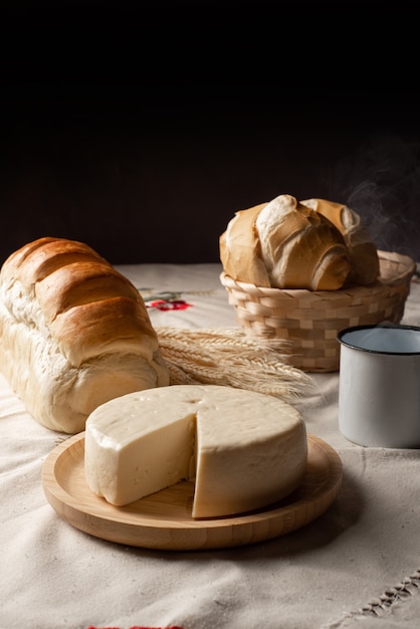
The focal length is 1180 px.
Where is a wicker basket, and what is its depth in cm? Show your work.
Pixel: (321, 311)
Opposite edges: (242, 328), (409, 291)
Span in the image = √((409 - 242)² + (328 - 291)²) = 171 px
Physical span ≈ 15.1 cm
Distance from the camera = focal length · physical span / span in the image = 1180 · 15.1 / 171 = 104.2 cm
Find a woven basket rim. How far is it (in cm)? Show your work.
Pixel: (347, 289)
Opposite edges: (222, 283), (415, 269)
Span in the image = √((415 - 222)² + (283 - 269)²) = 194 px
Physical span ≈ 18.1 cm
Distance from the camera = focal length · physical span / span in the image = 1180 · 18.1 / 194 = 110.1 cm
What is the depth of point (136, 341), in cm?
94.3
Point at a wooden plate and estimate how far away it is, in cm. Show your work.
Pixel: (177, 506)
Opposite edges: (48, 500), (328, 506)
Span in the image = √((328 - 48)² + (506 - 500)²) = 280 px
Physical span ≈ 18.6 cm
Distance from the camera = focal length · physical span / span in the image = 1180 · 18.6 / 280 = 78.4 cm
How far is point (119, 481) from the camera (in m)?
0.790
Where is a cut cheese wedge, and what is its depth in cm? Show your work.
Pixel: (197, 447)
Opposite edges: (84, 443), (305, 449)
Span in the image = √((305 - 84)² + (449 - 443)²) = 221 px
Physical span ≈ 15.1 cm
Distance from the camera = focal length · physical span / span in the image = 1180 · 15.1 / 221 = 80.6 cm
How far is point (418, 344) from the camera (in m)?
0.926
